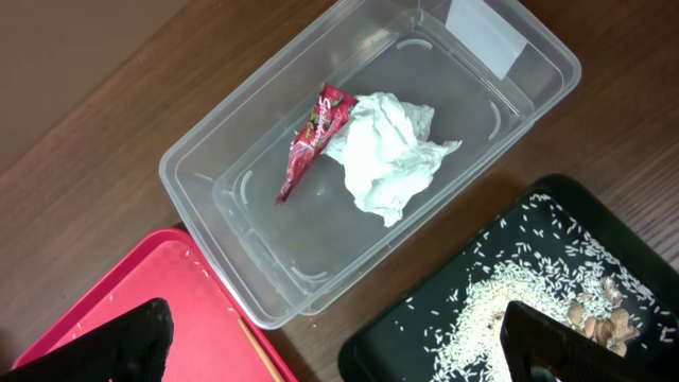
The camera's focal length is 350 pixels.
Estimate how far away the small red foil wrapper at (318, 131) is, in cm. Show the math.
Actual span ≈ 13.5 cm
Edges: (278, 203), (342, 91)
Span in the image = √((342 − 278)² + (203 − 91)²) = 129 px
Depth = focal length × actual span / span in the image = 350 × 13.5 / 129 = 36.6 cm
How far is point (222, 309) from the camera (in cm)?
37.7
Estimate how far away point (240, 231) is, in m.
0.383
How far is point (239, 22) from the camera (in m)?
0.444
